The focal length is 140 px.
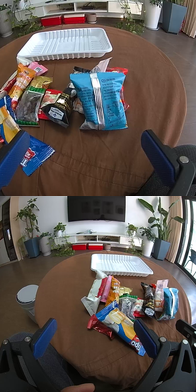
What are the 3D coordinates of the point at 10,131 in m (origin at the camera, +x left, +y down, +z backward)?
(0.137, 0.056, -0.176)

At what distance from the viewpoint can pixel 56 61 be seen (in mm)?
330

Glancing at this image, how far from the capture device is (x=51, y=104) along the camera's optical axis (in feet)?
0.675

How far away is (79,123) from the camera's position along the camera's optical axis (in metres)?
0.214

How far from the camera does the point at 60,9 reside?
1729mm

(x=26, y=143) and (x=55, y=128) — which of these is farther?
(x=55, y=128)

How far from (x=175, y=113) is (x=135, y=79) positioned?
0.118 metres

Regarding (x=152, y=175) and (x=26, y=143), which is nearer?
(x=26, y=143)

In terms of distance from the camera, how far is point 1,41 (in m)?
1.553

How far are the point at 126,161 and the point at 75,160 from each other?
0.071 meters

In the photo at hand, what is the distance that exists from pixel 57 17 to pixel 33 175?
2.097 meters

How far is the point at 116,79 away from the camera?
0.188m

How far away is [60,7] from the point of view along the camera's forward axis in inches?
67.73

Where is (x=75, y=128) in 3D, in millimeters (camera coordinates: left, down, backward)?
(35, 49, -207)

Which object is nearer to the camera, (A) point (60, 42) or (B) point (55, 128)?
(B) point (55, 128)

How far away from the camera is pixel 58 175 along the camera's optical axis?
0.515ft

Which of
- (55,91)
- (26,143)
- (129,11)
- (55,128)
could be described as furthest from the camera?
(129,11)

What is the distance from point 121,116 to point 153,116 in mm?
71

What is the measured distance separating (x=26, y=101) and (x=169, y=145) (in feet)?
0.829

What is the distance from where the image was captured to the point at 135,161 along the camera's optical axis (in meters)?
0.173

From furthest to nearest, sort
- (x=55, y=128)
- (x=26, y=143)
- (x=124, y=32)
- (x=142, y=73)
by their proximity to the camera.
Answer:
1. (x=124, y=32)
2. (x=142, y=73)
3. (x=55, y=128)
4. (x=26, y=143)

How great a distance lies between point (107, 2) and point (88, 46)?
166.2 centimetres

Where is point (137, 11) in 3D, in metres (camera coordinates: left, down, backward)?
(-0.604, -1.244, -1.612)
